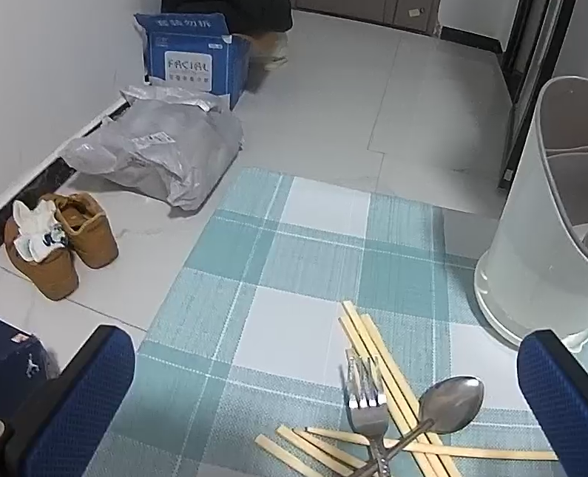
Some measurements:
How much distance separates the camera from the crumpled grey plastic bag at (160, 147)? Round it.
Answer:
97cm.
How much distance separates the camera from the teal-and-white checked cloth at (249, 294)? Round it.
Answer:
33cm.
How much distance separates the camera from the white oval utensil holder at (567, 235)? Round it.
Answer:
23cm.
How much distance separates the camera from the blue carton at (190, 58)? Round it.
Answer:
129cm.
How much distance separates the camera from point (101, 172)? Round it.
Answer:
95cm.
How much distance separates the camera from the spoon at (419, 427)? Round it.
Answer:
26cm.
